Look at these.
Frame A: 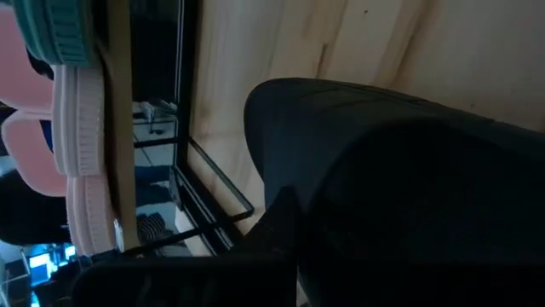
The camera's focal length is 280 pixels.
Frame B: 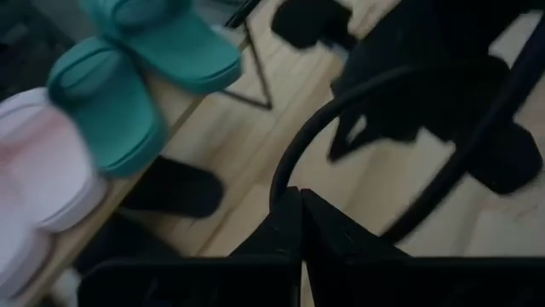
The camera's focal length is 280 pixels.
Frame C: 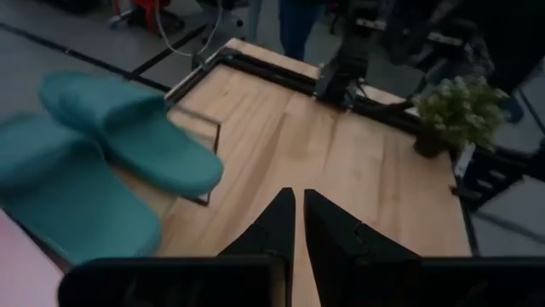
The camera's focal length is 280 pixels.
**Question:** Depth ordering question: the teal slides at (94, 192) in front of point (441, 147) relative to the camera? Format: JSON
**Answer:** {"result": true}

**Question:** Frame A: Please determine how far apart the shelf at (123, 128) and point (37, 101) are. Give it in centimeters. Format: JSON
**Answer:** {"result_cm": 13.7}

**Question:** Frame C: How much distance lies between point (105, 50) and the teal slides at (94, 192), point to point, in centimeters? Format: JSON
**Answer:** {"result_cm": 235.6}

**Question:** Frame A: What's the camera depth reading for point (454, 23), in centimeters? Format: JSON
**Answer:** {"result_cm": 14.6}

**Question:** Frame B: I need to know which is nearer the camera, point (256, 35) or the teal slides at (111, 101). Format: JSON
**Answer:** {"result": "teal slides at (111, 101)"}

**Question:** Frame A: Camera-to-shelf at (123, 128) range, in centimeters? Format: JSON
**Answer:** {"result_cm": 19.8}

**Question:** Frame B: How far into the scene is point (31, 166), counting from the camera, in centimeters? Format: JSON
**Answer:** {"result_cm": 29.9}

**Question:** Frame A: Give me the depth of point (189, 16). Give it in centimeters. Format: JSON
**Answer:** {"result_cm": 37.7}

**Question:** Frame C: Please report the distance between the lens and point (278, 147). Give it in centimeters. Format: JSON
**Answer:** {"result_cm": 65.5}

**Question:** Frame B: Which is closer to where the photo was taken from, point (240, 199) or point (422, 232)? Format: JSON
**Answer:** {"result": "point (422, 232)"}

